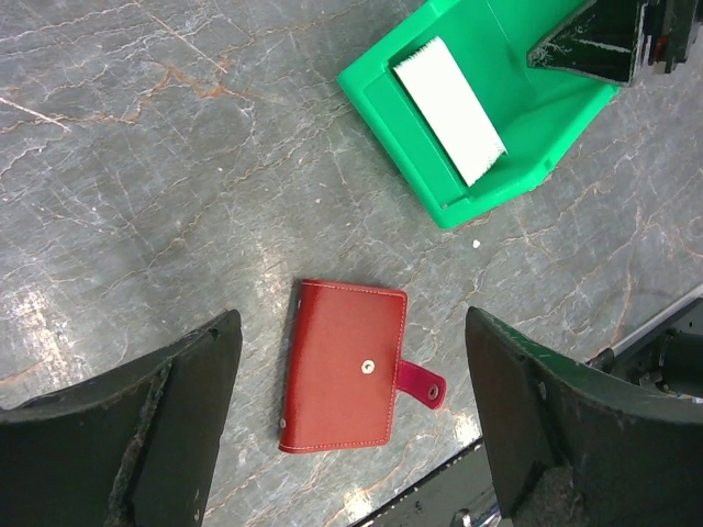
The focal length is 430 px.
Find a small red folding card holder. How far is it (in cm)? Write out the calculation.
Position in the image: (347, 370)
Opposite edges: (358, 447), (378, 288)
Span in the image = sqrt((378 - 358)^2 + (447 - 288)^2) = 160 px
Real span: about 10.3 cm
Distance = focal length * real span / span in the image = 430 * 10.3 / 160 = 27.7 cm
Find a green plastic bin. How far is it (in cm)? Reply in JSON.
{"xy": [538, 109], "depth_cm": 33.7}
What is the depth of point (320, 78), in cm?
27.8
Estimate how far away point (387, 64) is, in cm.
24.4
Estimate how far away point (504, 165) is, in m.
0.287
